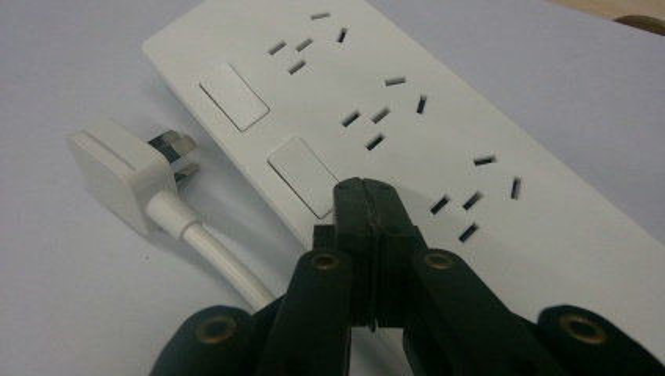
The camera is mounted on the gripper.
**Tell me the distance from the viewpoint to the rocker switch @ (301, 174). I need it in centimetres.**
11.9 cm

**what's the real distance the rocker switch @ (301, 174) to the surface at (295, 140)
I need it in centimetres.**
1.3 cm

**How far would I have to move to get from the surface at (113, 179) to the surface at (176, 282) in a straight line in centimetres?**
4.6 cm

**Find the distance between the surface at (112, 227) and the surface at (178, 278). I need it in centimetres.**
3.7 cm

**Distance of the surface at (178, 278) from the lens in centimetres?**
13.4 cm

